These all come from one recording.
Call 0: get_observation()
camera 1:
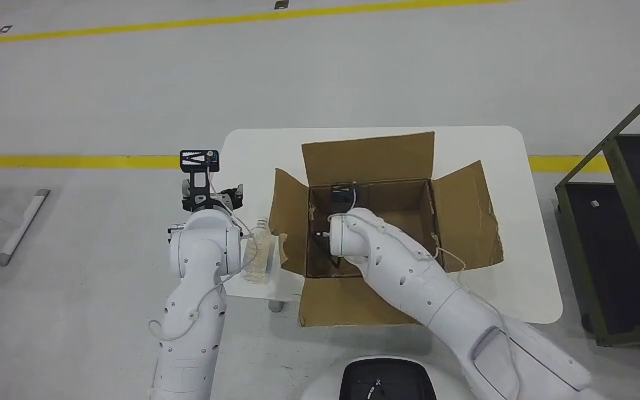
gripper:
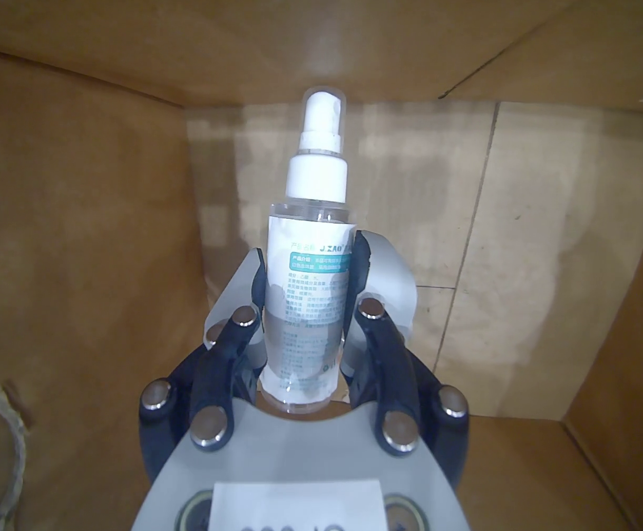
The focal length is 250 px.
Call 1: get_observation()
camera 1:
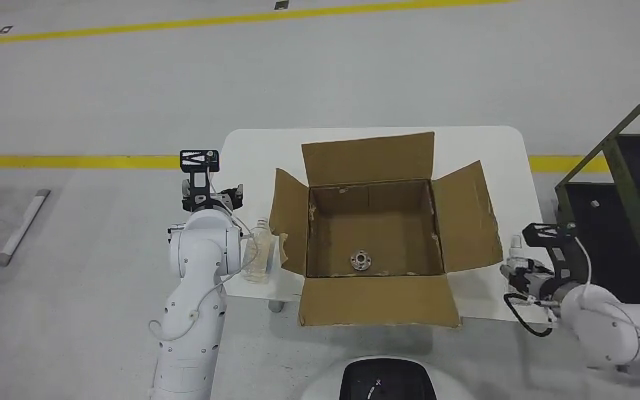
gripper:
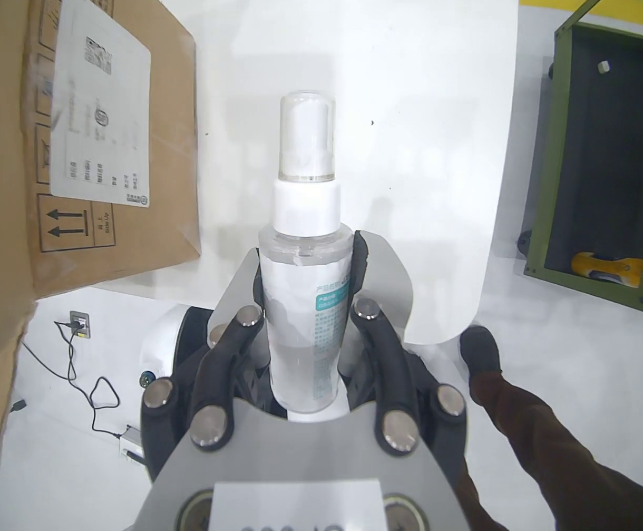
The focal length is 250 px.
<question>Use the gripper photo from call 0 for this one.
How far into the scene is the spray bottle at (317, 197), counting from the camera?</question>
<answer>99 mm</answer>
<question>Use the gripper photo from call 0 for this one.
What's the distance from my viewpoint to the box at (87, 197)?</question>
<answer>90 mm</answer>
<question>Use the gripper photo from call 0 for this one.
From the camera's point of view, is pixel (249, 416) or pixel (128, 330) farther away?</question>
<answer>Pixel (128, 330)</answer>
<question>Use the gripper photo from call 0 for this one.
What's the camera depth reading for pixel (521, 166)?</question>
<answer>138 mm</answer>
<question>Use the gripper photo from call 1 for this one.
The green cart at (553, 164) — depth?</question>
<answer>634 mm</answer>
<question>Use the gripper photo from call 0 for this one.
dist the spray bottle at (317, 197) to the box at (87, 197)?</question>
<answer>89 mm</answer>
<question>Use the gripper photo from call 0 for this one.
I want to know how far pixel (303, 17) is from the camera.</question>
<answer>60 mm</answer>
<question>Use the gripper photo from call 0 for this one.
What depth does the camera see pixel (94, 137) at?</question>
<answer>90 mm</answer>
